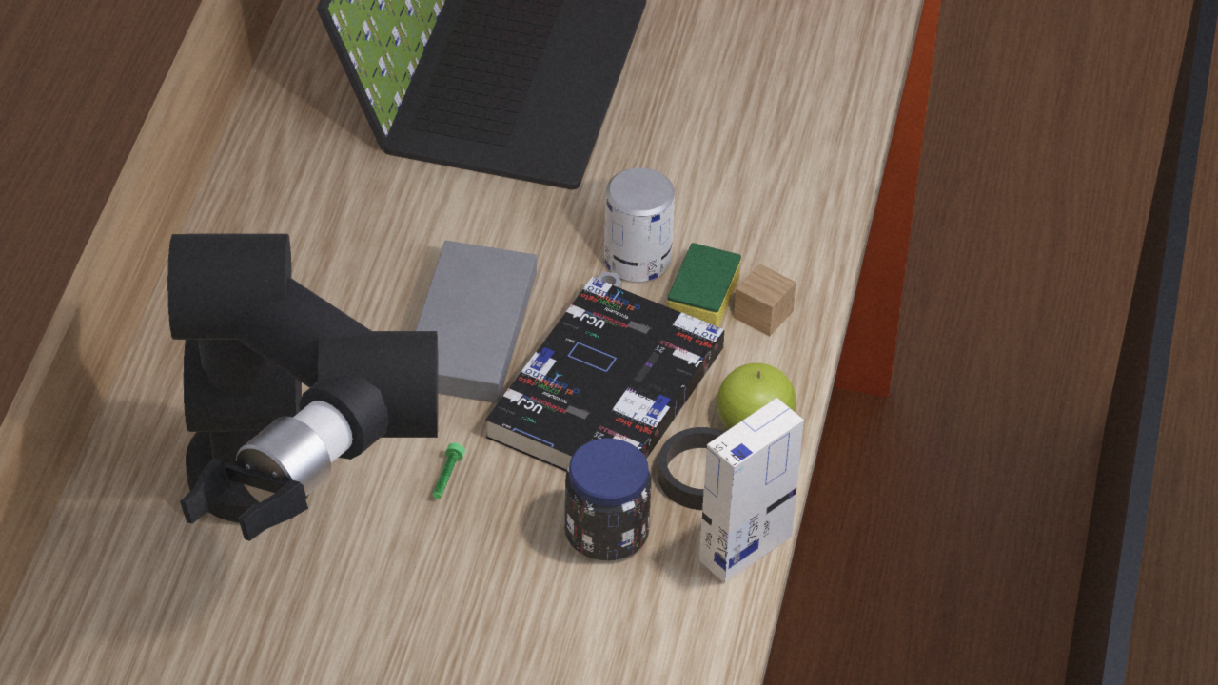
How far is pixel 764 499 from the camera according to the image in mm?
3129

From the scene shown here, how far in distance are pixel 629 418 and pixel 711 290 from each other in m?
0.199

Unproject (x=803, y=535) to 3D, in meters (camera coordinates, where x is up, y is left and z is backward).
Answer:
(-0.267, -0.270, -4.386)

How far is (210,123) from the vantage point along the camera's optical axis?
3.543 m

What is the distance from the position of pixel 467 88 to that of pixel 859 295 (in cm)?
96.1

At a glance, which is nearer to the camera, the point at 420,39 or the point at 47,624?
the point at 47,624

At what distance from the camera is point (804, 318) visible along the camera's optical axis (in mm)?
3427

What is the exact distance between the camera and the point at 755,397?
3.253 metres

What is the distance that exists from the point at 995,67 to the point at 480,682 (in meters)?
2.232

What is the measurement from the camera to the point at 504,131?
3.595m

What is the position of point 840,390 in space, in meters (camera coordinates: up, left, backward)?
(-0.069, -0.335, -4.570)

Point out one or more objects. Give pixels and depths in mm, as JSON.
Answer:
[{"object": "can", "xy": [638, 225], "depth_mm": 3387}, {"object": "box", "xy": [477, 316], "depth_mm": 3374}]

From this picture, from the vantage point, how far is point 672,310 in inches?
133.47

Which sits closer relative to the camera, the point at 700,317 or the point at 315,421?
the point at 315,421

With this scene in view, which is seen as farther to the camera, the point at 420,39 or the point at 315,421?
the point at 420,39

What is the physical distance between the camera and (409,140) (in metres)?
3.584

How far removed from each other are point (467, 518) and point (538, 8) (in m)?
0.773

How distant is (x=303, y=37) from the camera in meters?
3.714
